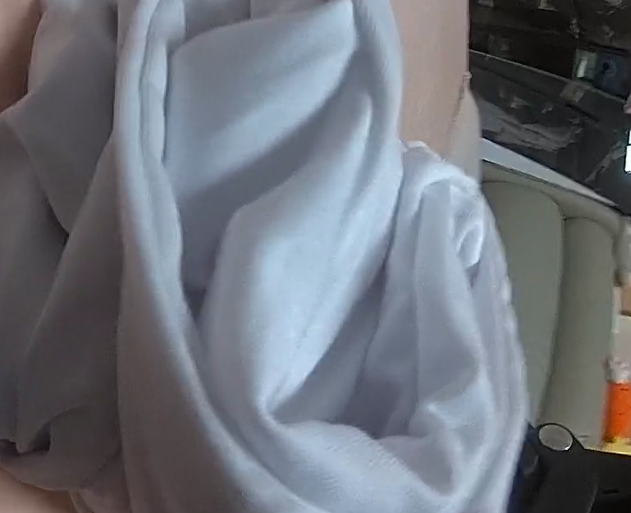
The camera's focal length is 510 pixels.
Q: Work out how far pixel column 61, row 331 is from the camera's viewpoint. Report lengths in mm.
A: 82 mm
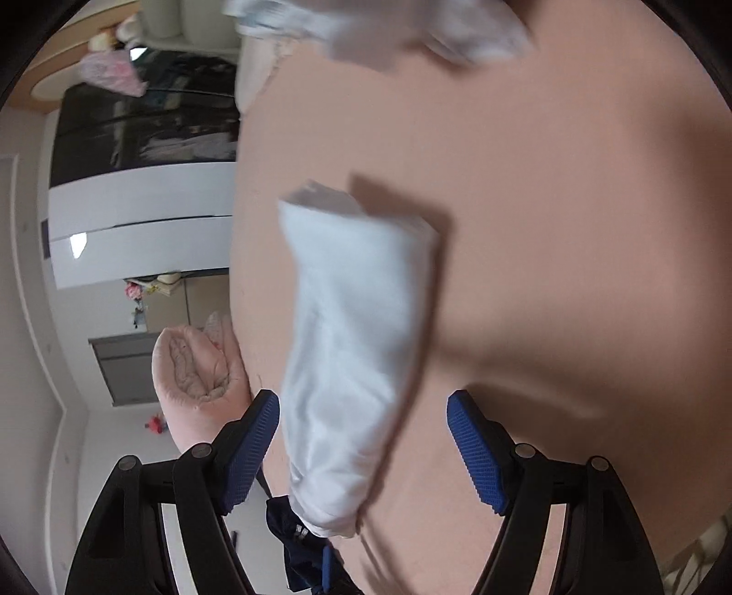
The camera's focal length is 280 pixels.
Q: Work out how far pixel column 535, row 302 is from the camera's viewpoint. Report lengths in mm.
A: 84 mm
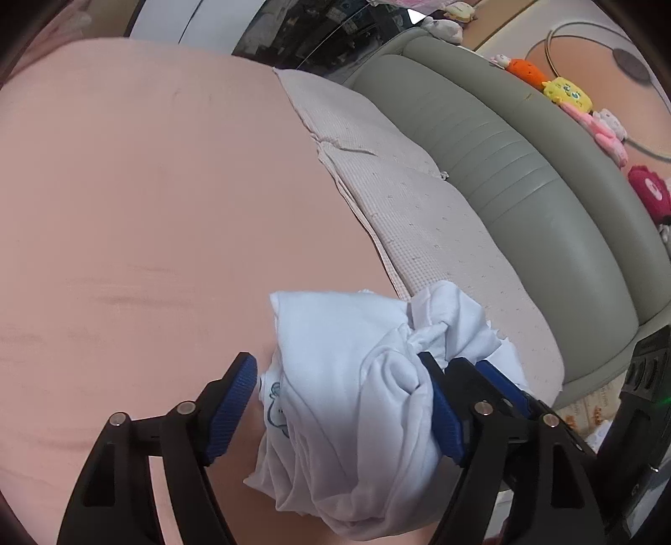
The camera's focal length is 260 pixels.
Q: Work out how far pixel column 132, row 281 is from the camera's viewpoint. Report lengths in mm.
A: 172 mm
